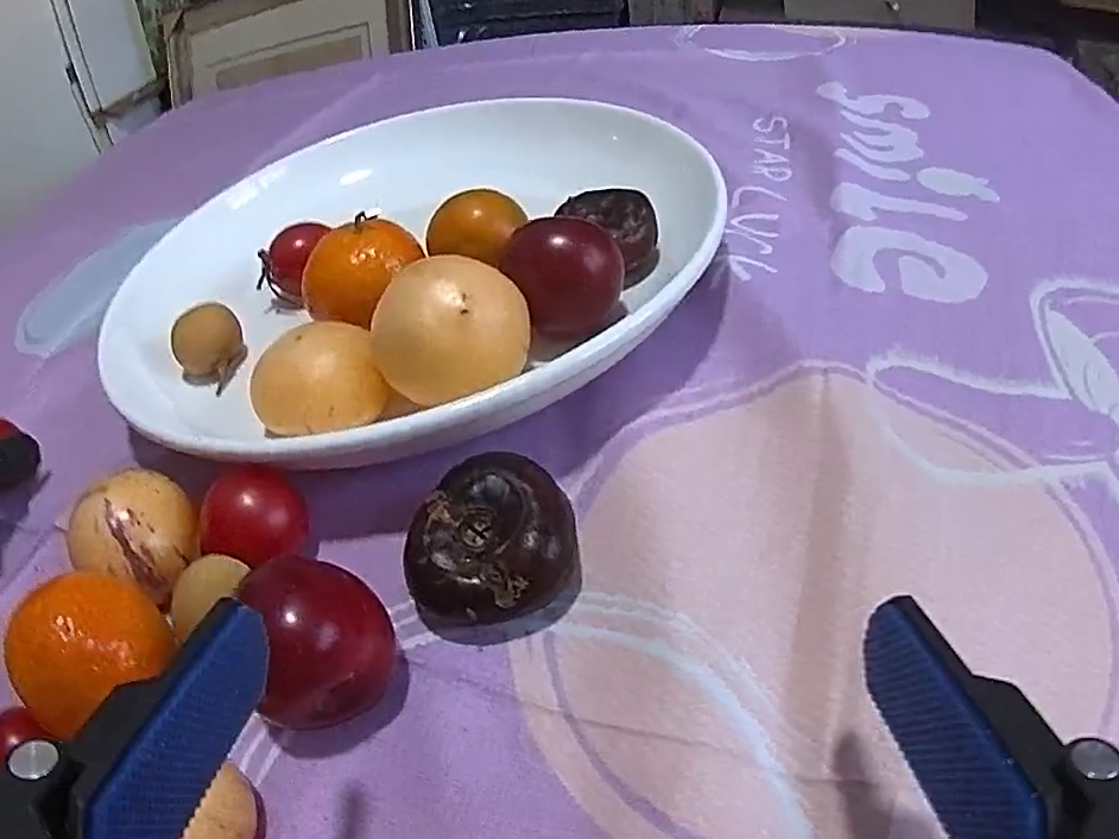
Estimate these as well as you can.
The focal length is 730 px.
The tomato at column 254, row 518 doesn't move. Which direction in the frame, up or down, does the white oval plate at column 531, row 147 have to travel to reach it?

down

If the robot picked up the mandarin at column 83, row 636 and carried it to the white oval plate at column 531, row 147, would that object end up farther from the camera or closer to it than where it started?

farther

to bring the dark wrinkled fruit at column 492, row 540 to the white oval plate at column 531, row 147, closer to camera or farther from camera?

farther

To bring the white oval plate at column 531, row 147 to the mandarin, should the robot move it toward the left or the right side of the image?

left

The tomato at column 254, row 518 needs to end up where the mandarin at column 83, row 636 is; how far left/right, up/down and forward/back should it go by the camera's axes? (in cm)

left by 3 centimetres; down by 2 centimetres; back by 5 centimetres

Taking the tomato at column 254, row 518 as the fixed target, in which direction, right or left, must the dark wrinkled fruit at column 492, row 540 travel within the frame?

left

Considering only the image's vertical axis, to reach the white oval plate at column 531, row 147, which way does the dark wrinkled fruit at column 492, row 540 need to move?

up

